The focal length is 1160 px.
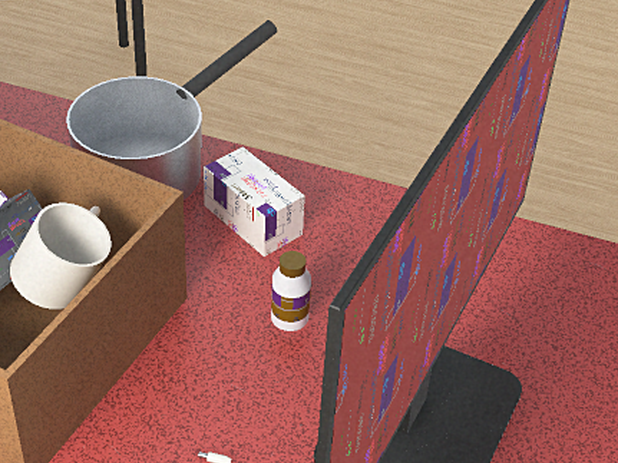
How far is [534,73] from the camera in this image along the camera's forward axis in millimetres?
1135

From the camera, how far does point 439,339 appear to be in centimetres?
116.2

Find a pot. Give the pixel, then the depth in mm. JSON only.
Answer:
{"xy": [152, 119], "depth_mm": 1580}

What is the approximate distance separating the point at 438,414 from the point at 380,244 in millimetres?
497

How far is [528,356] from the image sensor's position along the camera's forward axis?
4.401 ft

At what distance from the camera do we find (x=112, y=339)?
1.24m

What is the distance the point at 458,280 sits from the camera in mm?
1143

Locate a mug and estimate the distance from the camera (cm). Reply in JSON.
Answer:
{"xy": [69, 242], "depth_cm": 129.1}

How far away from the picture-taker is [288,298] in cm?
131.5

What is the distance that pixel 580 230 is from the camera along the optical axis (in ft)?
9.26

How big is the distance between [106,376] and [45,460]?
0.11 meters

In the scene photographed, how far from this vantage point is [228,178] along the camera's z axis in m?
1.44

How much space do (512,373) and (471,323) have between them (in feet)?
0.30

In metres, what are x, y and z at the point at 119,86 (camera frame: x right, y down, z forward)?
(-0.251, -0.192, 1.538)

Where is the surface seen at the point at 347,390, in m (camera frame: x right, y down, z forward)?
(0.029, 0.118, 0.867)

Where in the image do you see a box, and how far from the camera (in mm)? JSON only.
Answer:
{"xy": [254, 201], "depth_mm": 1411}
